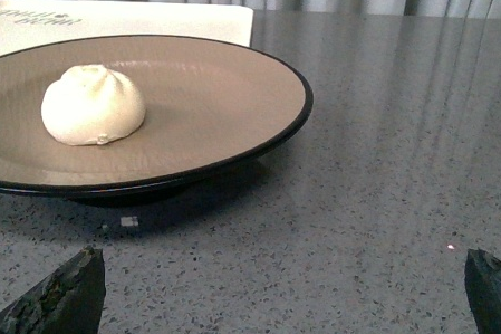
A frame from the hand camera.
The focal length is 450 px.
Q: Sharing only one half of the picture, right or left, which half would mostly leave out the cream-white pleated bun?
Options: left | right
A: right
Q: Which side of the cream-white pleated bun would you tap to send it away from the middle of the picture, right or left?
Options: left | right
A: right
